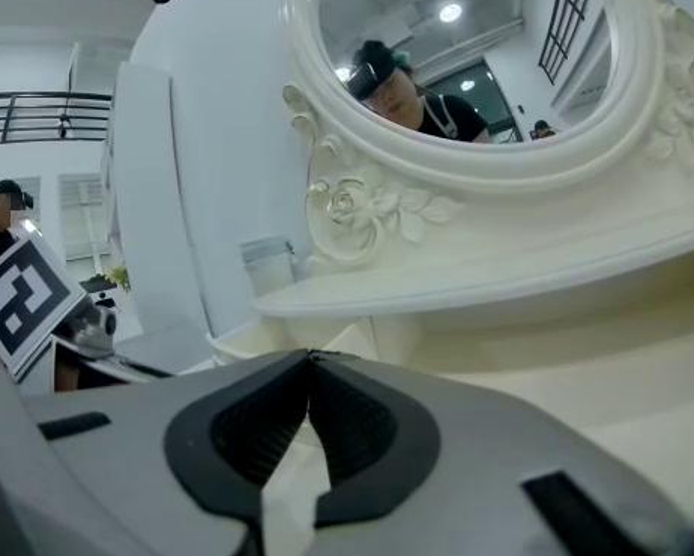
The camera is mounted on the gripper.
- point 274,167 observed depth: 0.432 m.
- depth of point 274,441: 0.080 m.
- more distant: point 314,208 or point 388,395: Point 314,208.
- shallower of point 449,365 and point 272,334: Point 449,365.
- measured depth of point 451,74: 0.217 m.
- point 274,441 ↔ point 314,208 distance: 0.312 m.
